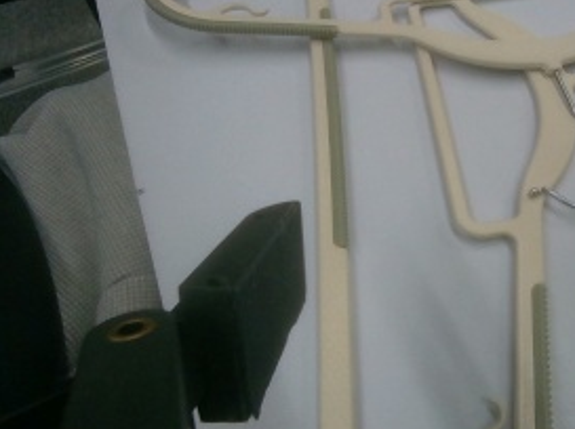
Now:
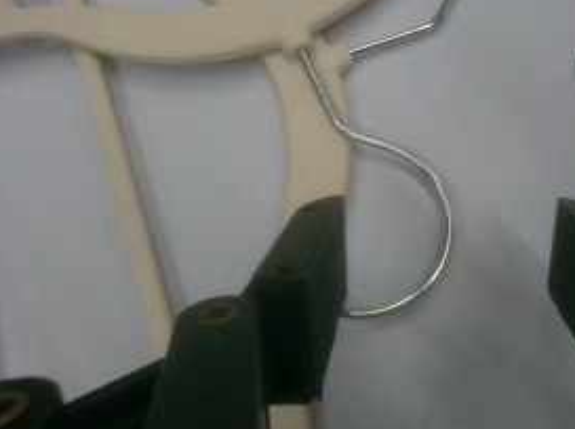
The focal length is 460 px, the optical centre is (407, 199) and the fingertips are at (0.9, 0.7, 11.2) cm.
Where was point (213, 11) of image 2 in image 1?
[499, 43]
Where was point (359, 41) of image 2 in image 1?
out of view
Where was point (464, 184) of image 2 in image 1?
out of view
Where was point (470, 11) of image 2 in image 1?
out of view
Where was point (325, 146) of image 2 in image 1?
[564, 122]
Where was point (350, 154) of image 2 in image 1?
out of view
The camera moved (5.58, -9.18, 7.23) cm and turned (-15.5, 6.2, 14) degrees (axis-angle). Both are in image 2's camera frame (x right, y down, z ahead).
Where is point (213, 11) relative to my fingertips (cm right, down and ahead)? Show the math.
Same point in image 1: (499, 43)
Lens distortion: small
Corrected for the turn = (499, 43) rotated by (15.5, -6.2, -14) degrees = (396, -125)
Shift in x = 396 − 213 = 183 px
Pixels from centre = 396 − 407 = -11 px
Depth = (focal length × move right − pixels from centre × move ahead) / shift = (460 × 5.58 − (-11) × 7.23) / 183 = (2566.8 − (-79.53)) / 183 = 2646.33 / 183 = 14.5 cm
Right of the camera = (x − centre x) × depth / focal length = (213 − 407) × 14.5 / 460 = -6.1 cm
Down from the camera = (y − centre y) × depth / focal length = (11 − 199) × 14.5 / 460 = -5.9 cm
Offset = (right, down, depth) − fingertips = (-6.1, -5.9, 14.5) − (0.9, 0.7, 11.2) = (-7.0, -6.6, 3.3) cm
Between the fingers? no
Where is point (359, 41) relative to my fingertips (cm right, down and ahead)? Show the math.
Same point in image 1: out of view, so can't triangulate
Depth by eye ≈ 14.0 cm
Right of the camera = (x − centre x) × depth / focal length = (359 − 407) × 14.0 / 460 = -1.5 cm
Down from the camera = (y − centre y) × depth / focal length = (41 − 199) × 14.0 / 460 = -4.8 cm
Offset = (right, down, depth) − fingertips = (-1.5, -4.8, 14.0) − (0.9, 0.7, 11.2) = (-2.4, -5.5, 2.8) cm
Between the fingers? no
